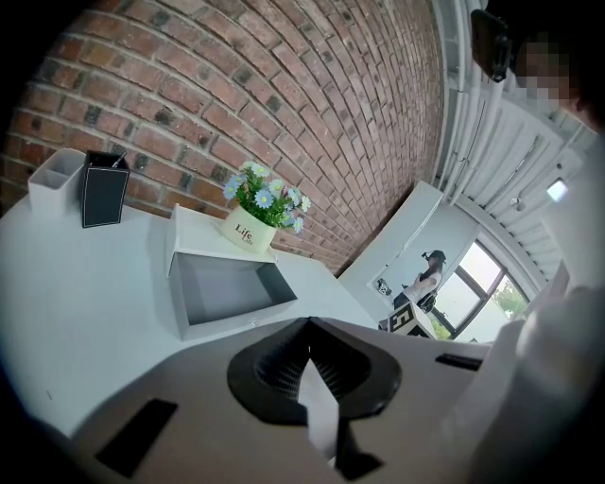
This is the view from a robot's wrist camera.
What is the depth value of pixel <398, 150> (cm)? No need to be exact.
70 centimeters
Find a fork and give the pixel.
not visible
